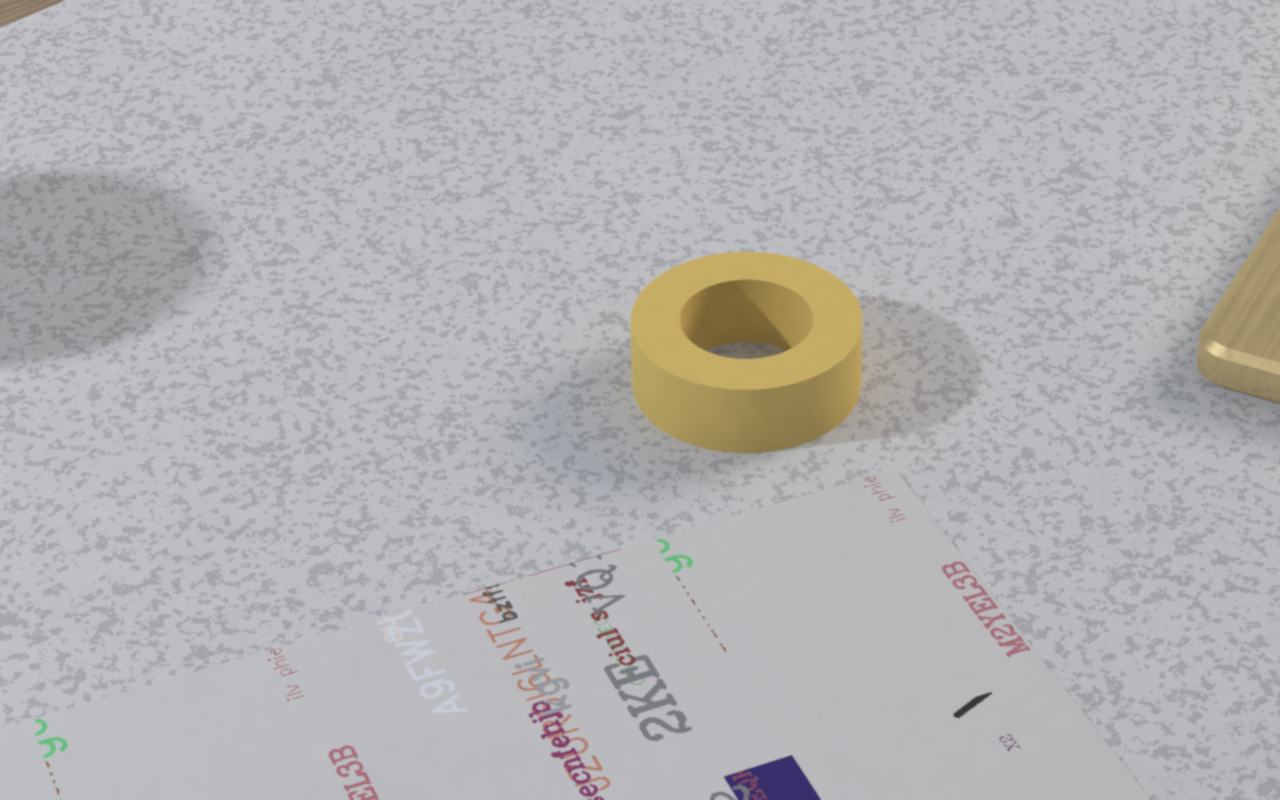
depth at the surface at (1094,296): 77.6 centimetres
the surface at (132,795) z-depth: 64.5 centimetres
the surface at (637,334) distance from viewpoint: 73.6 centimetres
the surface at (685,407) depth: 72.7 centimetres
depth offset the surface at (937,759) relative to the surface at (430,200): -16.9 centimetres
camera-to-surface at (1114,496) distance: 71.4 centimetres
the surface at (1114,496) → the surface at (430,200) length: 20.8 centimetres
